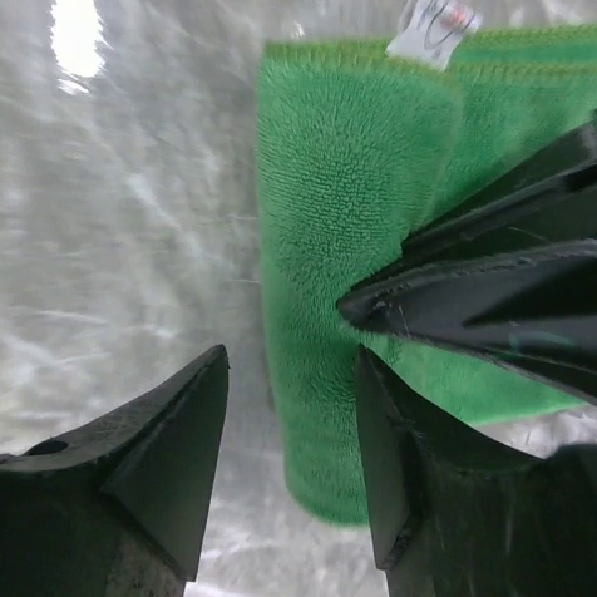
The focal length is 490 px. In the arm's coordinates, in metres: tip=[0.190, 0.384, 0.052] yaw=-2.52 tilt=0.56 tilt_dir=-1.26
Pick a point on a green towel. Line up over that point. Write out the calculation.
Green towel: pixel (374, 141)
Where the gripper would land: (287, 352)
Gap right in the image: about 0.022 m
Gap up in the image: about 0.063 m
Image right, in the arm's axes = (cos(yaw), sin(yaw)) = (cos(-2.52), sin(-2.52)) = (-0.813, -0.582)
Image up, in the arm's axes = (-sin(yaw), cos(yaw)) = (0.582, -0.813)
Move = gap right * image right + gap up * image up = 0.022 * (-0.813, -0.582) + 0.063 * (0.582, -0.813) = (0.019, -0.064) m
New position = tip + move = (0.190, 0.384) + (0.019, -0.064) = (0.209, 0.320) m
Distance to move = sqrt(0.019^2 + (-0.064)^2) = 0.067 m
Lined up before moving (within 0.02 m)? 0.067 >= 0.02, so no
